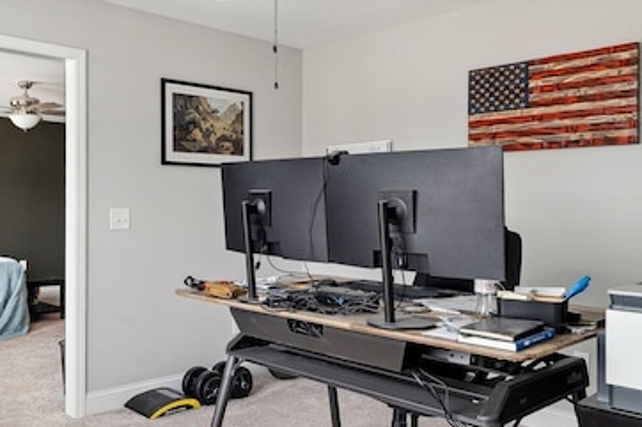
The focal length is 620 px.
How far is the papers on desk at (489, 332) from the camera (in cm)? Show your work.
Edges: (433, 327), (551, 338)
Real size ≈ 30.1 cm
Size in the image = sqrt((551 - 433)^2 + (338 - 327)^2) = 119 px
Distance = focal length * real size / size in the image = 620 * 30.1 / 119 = 156.8 cm
